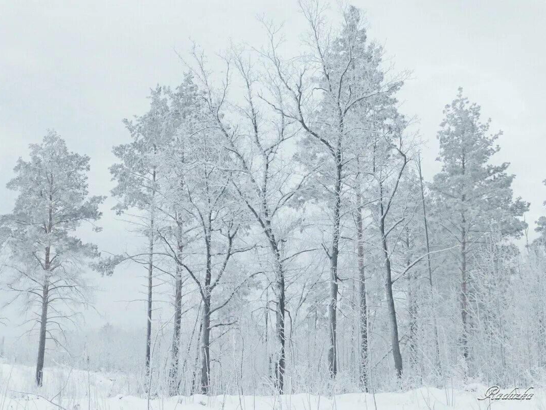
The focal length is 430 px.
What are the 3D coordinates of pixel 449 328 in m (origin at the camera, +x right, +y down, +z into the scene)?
(9.18, 6.41, 22.22)

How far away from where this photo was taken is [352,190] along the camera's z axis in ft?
49.0

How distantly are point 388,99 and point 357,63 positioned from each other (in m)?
2.33

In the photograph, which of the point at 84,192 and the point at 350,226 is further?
the point at 84,192

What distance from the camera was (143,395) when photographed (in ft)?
26.4

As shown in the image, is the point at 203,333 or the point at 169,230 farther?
the point at 169,230

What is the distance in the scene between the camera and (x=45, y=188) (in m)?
20.7

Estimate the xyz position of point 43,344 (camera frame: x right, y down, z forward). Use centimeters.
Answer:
(-1014, 616, 1889)

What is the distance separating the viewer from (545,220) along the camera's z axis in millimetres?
26637

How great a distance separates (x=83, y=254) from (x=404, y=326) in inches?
648

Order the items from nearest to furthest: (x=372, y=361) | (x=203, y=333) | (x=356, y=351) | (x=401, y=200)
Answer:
(x=203, y=333), (x=401, y=200), (x=372, y=361), (x=356, y=351)

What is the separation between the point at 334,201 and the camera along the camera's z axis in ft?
43.6

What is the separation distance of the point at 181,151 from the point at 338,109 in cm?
624

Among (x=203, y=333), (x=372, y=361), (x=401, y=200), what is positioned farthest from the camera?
(x=372, y=361)

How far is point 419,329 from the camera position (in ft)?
63.8

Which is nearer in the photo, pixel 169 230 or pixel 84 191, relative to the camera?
pixel 169 230

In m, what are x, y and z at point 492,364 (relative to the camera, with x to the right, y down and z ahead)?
(6.60, 4.79, 12.84)

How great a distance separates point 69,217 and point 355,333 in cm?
1511

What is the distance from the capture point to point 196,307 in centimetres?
1410

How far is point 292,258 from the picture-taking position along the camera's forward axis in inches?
505

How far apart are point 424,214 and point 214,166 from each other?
1501cm

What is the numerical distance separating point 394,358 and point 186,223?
8520 millimetres

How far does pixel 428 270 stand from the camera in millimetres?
24646
